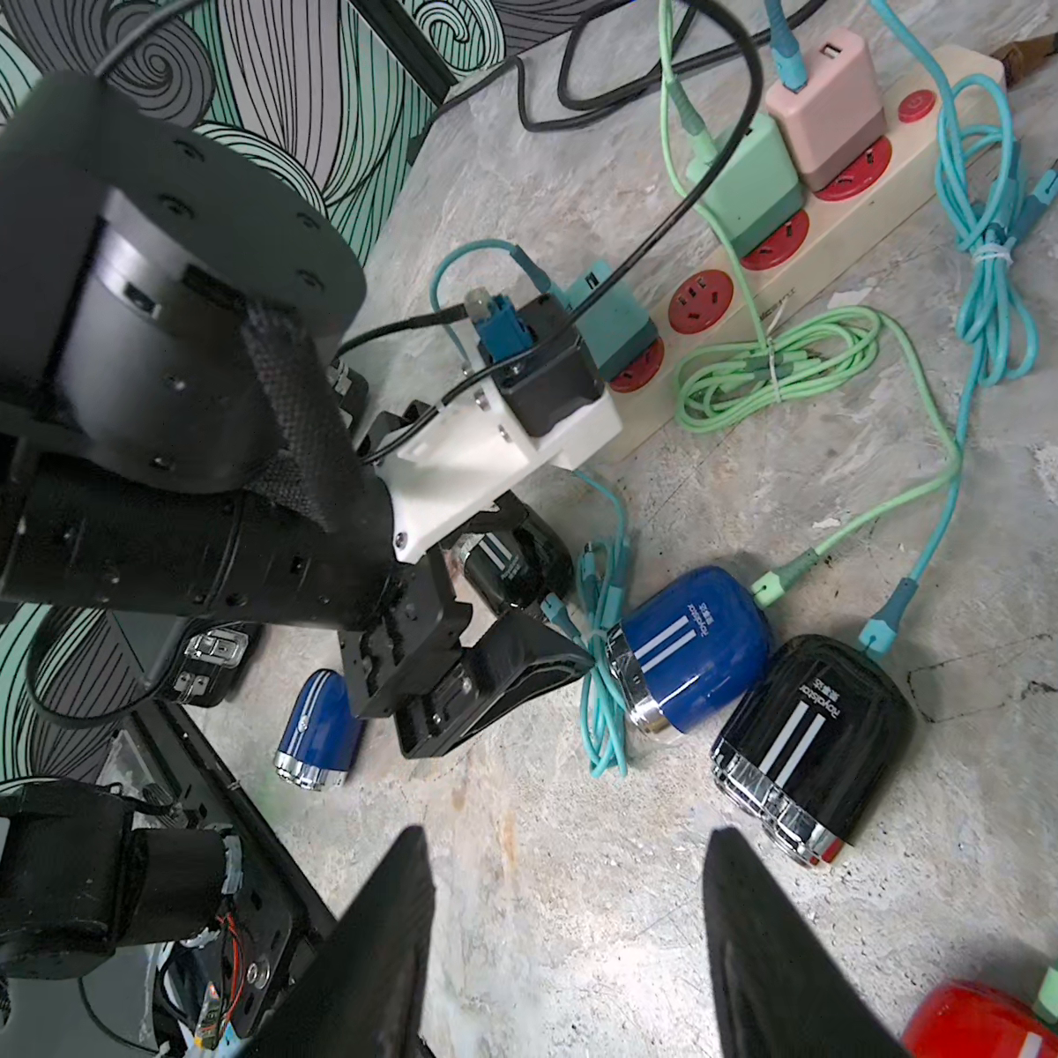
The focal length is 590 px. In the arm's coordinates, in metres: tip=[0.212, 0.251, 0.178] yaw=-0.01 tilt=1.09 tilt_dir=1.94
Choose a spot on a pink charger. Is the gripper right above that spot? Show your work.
Pink charger: at (828, 119)
Spot straight below the gripper: (817, 871)
Gap right in the picture ≈ 0.070 m
Gap up in the picture ≈ 0.279 m
Picture right, in the arm's axes = (cos(yaw), sin(yaw)) = (cos(-0.01), sin(-0.01)) = (1.000, -0.010)
Picture up, in the arm's axes = (-sin(yaw), cos(yaw)) = (0.010, 1.000)
Move = gap right × picture right + gap up × picture up = 0.070 × (1.000, -0.010) + 0.279 × (0.010, 1.000) = (0.073, 0.278) m
Goal = tip + move = (0.212, 0.251) + (0.073, 0.278) = (0.285, 0.529) m
Length of the move = √(0.073² + 0.278²) = 0.287 m
Lined up (within 0.02 m)? 0.287 ≥ 0.02, so no
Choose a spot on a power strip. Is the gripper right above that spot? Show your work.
Power strip: at (839, 229)
Spot straight below the gripper: (817, 871)
Gap right in the picture ≈ 0.062 m
Gap up in the picture ≈ 0.257 m
Picture right, in the arm's axes = (cos(yaw), sin(yaw)) = (cos(-0.01), sin(-0.01)) = (1.000, -0.010)
Picture up, in the arm's axes = (-sin(yaw), cos(yaw)) = (0.010, 1.000)
Move = gap right × picture right + gap up × picture up = 0.062 × (1.000, -0.010) + 0.257 × (0.010, 1.000) = (0.065, 0.256) m
Goal = tip + move = (0.212, 0.251) + (0.065, 0.256) = (0.277, 0.507) m
Length of the move = √(0.065² + 0.256²) = 0.264 m
Lined up (within 0.02 m)? 0.264 ≥ 0.02, so no
